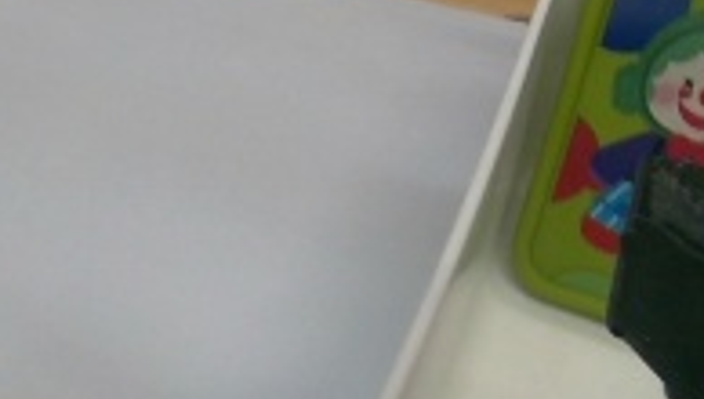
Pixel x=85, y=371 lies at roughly 24.6 centimeters from the camera.
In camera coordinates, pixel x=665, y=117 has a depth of 24.9 centimeters.
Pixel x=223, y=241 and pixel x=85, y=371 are 7.0 centimeters apart.
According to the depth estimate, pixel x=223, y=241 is 28.8 centimeters from the camera.
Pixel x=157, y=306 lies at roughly 26.5 centimeters from the camera.
